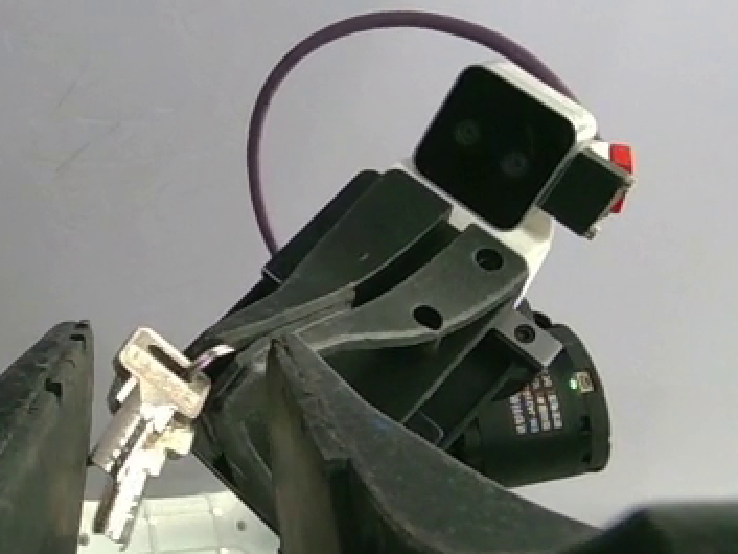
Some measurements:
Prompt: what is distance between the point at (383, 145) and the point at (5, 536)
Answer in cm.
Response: 68.5

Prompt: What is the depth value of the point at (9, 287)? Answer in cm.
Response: 71.3

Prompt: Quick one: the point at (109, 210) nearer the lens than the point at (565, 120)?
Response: no

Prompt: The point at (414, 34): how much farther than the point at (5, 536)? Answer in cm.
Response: 65.8

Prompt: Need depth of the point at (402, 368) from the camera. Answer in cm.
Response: 24.7

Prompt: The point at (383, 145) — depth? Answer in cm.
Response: 74.8

